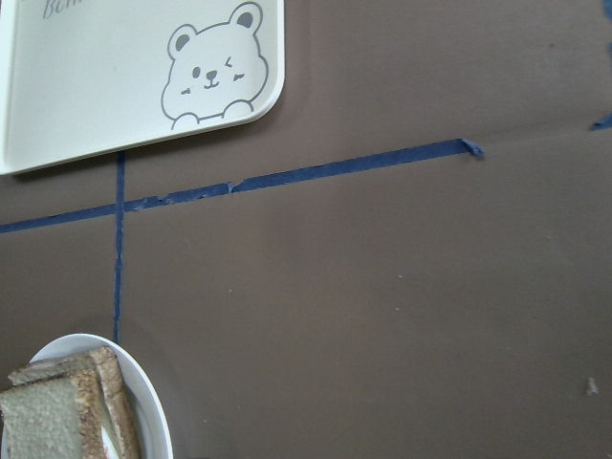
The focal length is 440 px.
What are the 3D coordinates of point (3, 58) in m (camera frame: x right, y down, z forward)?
(-0.364, -0.203, 0.526)

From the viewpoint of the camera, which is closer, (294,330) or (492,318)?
(492,318)

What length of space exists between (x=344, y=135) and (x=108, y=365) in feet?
0.83

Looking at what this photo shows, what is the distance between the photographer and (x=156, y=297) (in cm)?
38.2

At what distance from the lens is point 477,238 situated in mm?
274

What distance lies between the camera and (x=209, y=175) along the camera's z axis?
0.37 m

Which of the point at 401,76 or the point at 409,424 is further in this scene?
the point at 401,76

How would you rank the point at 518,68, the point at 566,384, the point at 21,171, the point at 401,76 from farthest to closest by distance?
the point at 21,171 > the point at 401,76 > the point at 518,68 > the point at 566,384

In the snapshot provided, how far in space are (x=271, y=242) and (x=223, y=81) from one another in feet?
0.49

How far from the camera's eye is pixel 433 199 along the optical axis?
28.9 cm

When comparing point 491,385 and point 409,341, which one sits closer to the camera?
point 491,385

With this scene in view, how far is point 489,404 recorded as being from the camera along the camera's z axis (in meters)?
0.26

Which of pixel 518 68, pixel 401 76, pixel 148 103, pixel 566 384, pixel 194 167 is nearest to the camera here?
pixel 566 384

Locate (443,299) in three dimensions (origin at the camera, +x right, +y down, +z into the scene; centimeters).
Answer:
(8.6, 4.5, 27.9)

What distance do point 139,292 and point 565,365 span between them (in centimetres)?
32.7

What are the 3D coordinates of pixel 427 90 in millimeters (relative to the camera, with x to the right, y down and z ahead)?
(82, -93, 300)

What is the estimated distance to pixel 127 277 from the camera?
0.40m

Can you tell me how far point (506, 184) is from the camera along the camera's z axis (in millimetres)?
271

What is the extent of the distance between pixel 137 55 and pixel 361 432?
390mm

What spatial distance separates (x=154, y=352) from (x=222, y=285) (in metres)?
0.09

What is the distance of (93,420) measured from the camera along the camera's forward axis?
1.040 feet

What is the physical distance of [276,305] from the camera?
0.33 metres

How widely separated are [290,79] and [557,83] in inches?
7.37
